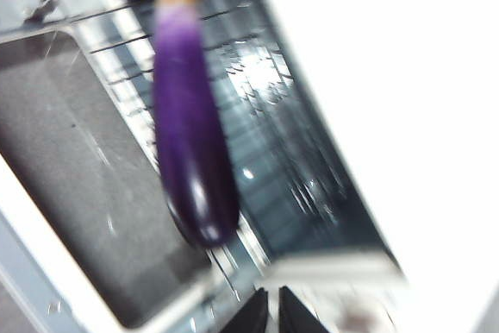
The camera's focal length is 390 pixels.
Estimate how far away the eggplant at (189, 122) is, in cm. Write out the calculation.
True size ≈ 4.3 cm
Opposite edges: (154, 131), (219, 116)
Apparent size = √((219 - 154)² + (131 - 116)²) = 67 px
Depth = focal length × true size / apparent size = 390 × 4.3 / 67 = 25.0 cm
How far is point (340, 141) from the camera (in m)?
0.207
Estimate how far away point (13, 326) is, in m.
0.276
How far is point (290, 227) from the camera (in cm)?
41.0
